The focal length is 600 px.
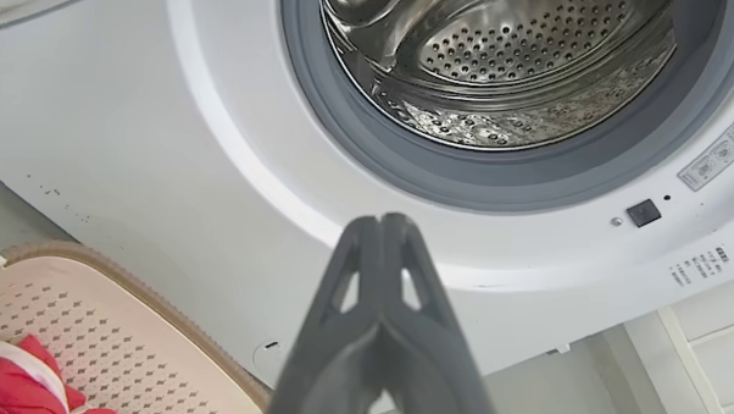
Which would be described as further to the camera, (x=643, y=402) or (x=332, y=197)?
(x=643, y=402)

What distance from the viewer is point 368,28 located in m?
0.849

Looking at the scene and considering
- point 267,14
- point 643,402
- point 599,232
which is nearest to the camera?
point 267,14

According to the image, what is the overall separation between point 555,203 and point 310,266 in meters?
0.233

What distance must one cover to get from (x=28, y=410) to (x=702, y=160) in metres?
0.560

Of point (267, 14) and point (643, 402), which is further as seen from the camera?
point (643, 402)

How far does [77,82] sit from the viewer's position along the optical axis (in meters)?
0.492

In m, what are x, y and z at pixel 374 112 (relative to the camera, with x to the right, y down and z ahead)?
(0.006, -0.079, 0.504)

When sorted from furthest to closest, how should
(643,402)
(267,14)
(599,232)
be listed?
(643,402), (599,232), (267,14)

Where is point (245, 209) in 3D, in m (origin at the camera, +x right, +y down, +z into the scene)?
(-0.110, 0.002, 0.548)

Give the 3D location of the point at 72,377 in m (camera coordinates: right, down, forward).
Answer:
(-0.260, 0.150, 0.538)

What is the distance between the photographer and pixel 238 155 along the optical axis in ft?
1.701

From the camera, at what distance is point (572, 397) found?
1486mm

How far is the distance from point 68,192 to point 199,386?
0.217m

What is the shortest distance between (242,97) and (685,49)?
349 mm

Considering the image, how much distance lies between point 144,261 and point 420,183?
0.954 feet

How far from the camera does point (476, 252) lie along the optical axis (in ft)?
1.839

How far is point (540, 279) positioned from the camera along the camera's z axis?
557 mm

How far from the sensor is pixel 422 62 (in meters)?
0.873

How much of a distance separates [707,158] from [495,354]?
11.06 inches

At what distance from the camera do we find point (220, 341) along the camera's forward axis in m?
0.665

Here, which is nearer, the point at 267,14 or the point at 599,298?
the point at 267,14

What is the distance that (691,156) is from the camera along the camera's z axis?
47.3cm
